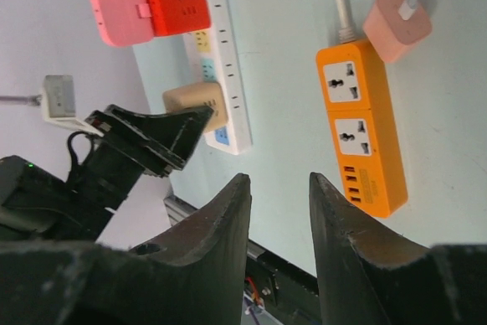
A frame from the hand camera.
Query: To close the horizontal gap between the orange power strip and the gripper by moving only the gripper, should it be shifted right or left?
(A) right (B) left
Result: A
Query: Could a small leftward step, from the camera's view, help line the gripper up with the orange power strip?
(A) no (B) yes
Result: A
